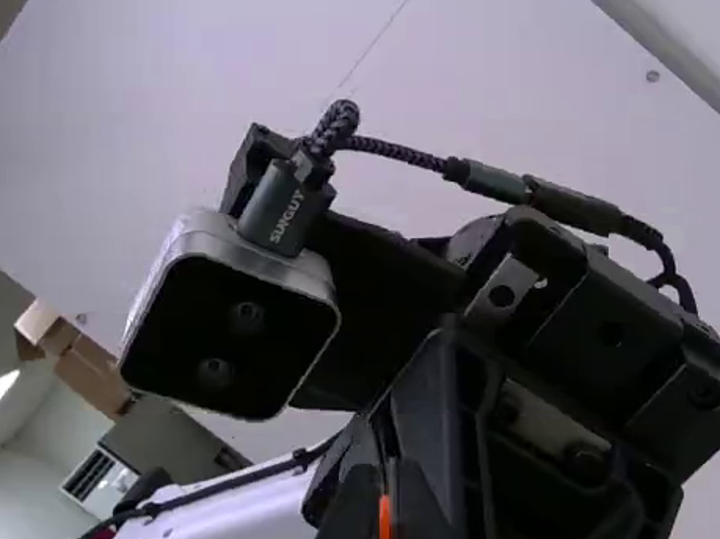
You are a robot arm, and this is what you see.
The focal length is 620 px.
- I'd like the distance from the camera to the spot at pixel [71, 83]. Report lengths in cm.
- About 81.4 centimetres.
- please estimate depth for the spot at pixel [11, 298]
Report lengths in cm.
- About 374.3 centimetres.
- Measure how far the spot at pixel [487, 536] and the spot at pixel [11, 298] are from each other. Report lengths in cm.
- About 420.4 centimetres.
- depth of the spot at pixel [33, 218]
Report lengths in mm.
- About 853 millimetres.
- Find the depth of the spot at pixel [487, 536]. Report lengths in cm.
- About 10.6 centimetres.
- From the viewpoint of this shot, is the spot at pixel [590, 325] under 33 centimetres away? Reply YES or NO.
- YES.
